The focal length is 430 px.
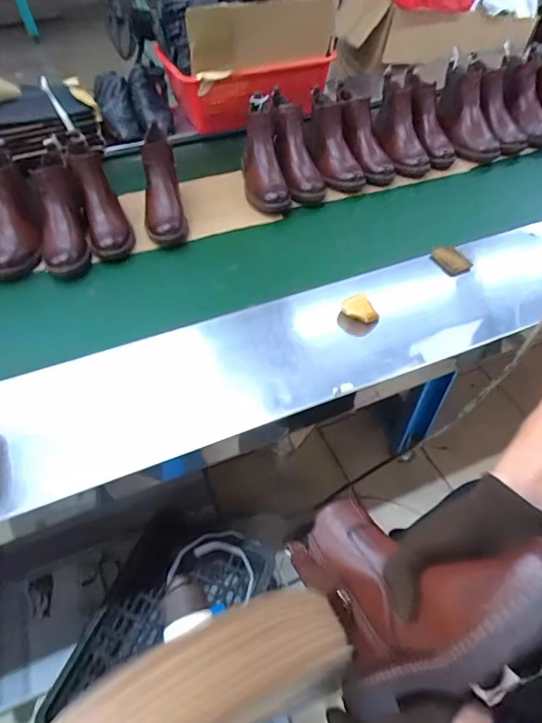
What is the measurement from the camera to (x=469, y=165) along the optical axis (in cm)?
110.0

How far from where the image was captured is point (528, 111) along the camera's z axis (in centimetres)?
111.5

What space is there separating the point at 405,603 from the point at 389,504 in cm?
101.4

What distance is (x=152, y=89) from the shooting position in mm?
1122

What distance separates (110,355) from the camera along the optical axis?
2.264 feet

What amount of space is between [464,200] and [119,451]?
3.370ft

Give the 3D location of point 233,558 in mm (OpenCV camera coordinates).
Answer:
(-85, 451, 983)

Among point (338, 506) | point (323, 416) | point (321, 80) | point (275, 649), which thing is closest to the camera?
point (275, 649)

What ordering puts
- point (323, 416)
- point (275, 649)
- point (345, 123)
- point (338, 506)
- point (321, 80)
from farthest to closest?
1. point (321, 80)
2. point (345, 123)
3. point (323, 416)
4. point (338, 506)
5. point (275, 649)

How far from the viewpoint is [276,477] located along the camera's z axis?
4.557 feet

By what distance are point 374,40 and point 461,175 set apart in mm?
665

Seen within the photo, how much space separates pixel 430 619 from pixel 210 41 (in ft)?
3.680

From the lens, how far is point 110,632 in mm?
898

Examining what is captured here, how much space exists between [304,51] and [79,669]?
1483mm

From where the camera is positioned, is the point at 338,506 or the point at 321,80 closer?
the point at 338,506

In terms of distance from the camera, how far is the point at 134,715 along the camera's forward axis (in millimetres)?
263

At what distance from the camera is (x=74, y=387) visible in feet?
2.148

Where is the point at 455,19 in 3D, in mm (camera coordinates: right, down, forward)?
(604, -1120, 1404)

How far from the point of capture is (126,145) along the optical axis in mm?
1116

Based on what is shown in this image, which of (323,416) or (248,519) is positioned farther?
(248,519)

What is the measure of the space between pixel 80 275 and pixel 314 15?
2.732 ft

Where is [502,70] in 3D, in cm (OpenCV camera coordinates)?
(57.6, -72.5, 107.0)

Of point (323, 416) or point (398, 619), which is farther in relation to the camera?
point (323, 416)
